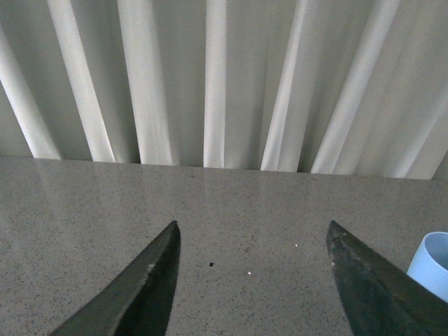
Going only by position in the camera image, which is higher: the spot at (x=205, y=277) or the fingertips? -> the fingertips
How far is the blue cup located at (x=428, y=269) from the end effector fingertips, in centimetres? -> around 32.1 centimetres
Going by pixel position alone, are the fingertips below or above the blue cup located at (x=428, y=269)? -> above
